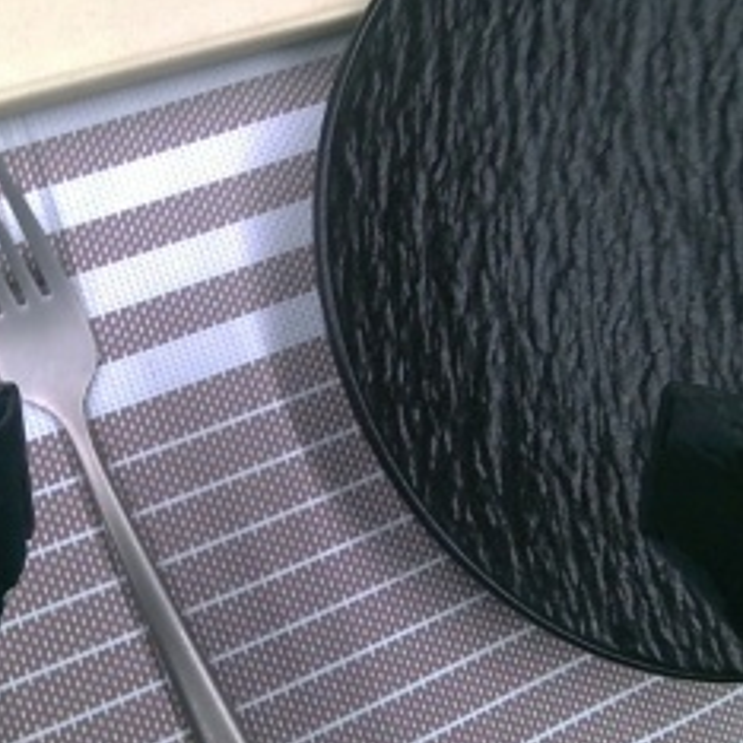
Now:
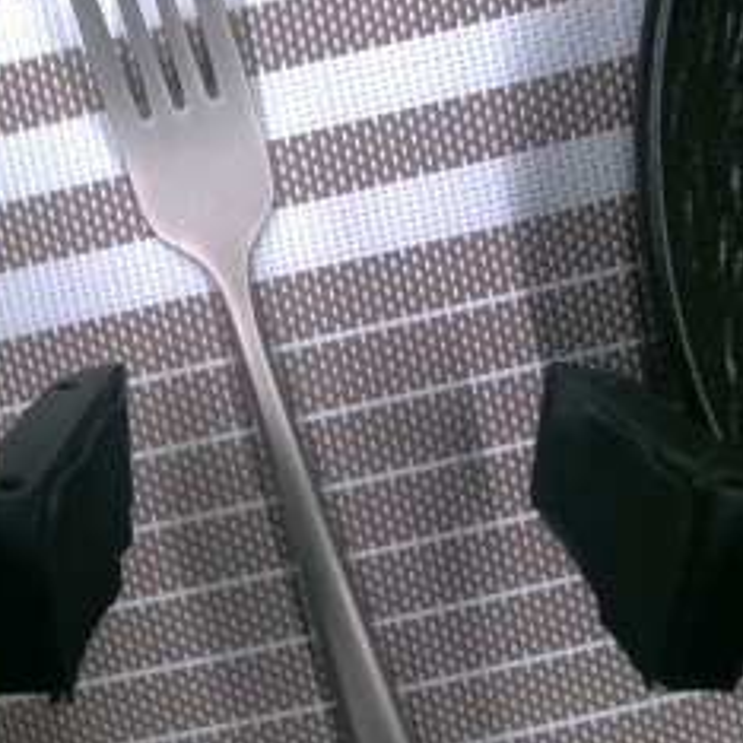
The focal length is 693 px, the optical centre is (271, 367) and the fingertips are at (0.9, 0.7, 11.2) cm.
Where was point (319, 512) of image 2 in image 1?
[158, 581]
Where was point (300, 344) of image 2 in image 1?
[129, 459]
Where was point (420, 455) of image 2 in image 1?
[227, 527]
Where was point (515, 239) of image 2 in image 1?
[272, 366]
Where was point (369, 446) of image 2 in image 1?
[190, 526]
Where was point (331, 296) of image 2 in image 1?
[148, 422]
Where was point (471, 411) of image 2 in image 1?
[259, 490]
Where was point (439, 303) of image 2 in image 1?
[225, 417]
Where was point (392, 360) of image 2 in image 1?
[197, 461]
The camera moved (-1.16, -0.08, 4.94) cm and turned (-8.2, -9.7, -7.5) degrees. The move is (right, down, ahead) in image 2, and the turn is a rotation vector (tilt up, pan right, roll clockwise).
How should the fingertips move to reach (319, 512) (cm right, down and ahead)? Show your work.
Same point in image 1: (158, 581)
Lens distortion: small
Without the rotation = (158, 581) rotated by (8.2, 9.7, 7.5) degrees = (259, 466)
Shift in x = 259 − 319 = -60 px
Pixels from centre = 259 − 271 = -12 px
Depth = (focal length × move right − pixels from centre × move ahead) / shift = (693 × (-1.16) − (-12) × 4.94) / (-60) = (-803.88 − (-59.28)) / (-60) = -744.6 / (-60) = 12.4 cm
Right of the camera = (x − centre x) × depth / focal length = (319 − 271) × 12.4 / 693 = 0.9 cm
Down from the camera = (y − centre y) × depth / focal length = (512 − 367) × 12.4 / 693 = 2.6 cm
Offset = (right, down, depth) − fingertips = (0.9, 2.6, 12.4) − (0.9, 0.7, 11.2) = (0.0, 1.9, 1.2) cm
Between the fingers? no
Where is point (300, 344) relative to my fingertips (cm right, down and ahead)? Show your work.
Same point in image 1: (129, 459)
Lens distortion: small
Without the rotation = (129, 459) rotated by (8.2, 9.7, 7.5) degrees = (245, 347)
Shift in x = 245 − 300 = -55 px
Pixels from centre = 245 − 271 = -26 px
Depth = (focal length × move right − pixels from centre × move ahead) / shift = (693 × (-1.16) − (-26) × 4.94) / (-55) = (-803.88 − (-128.44)) / (-55) = -675.44 / (-55) = 12.3 cm
Right of the camera = (x − centre x) × depth / focal length = (300 − 271) × 12.3 / 693 = 0.5 cm
Down from the camera = (y − centre y) × depth / focal length = (344 − 367) × 12.3 / 693 = -0.4 cm
Offset = (right, down, depth) − fingertips = (0.5, -0.4, 12.3) − (0.9, 0.7, 11.2) = (-0.4, -1.1, 1.1) cm
Between the fingers? maybe
